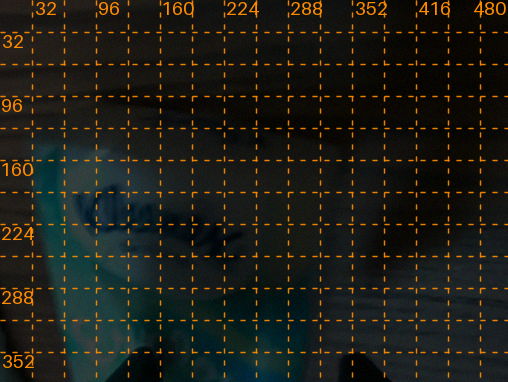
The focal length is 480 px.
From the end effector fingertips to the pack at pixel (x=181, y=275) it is 1.1 inches.
